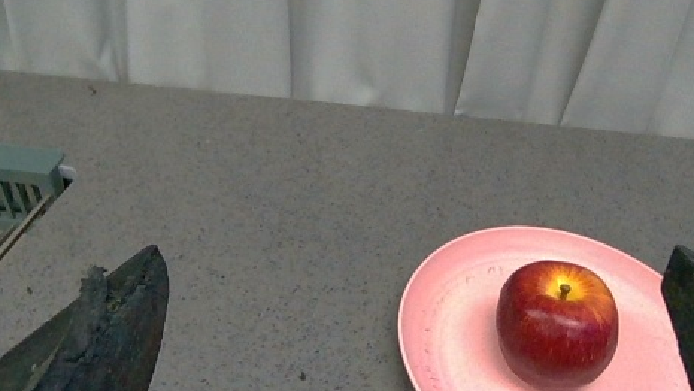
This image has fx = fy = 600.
Query: In this image, is the apple less than 20 centimeters from the tips of the fingers?
(A) No
(B) Yes
Result: (A)
